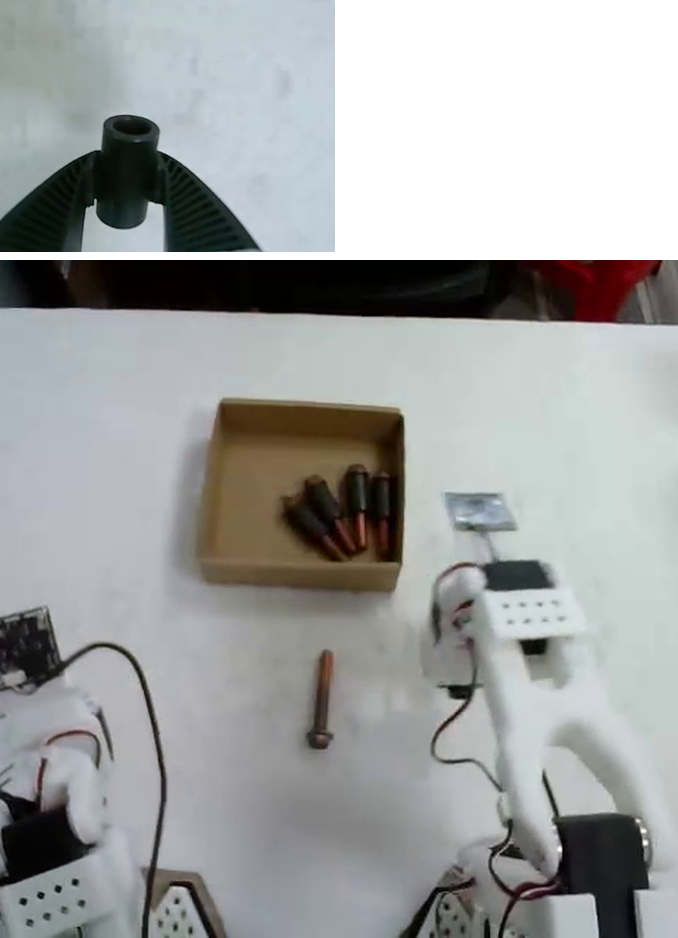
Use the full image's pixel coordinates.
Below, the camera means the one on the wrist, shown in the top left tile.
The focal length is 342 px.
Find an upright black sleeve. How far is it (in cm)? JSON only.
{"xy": [126, 185], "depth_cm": 11.6}
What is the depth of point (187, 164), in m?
0.159
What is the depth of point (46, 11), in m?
0.133
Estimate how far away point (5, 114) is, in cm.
15.2
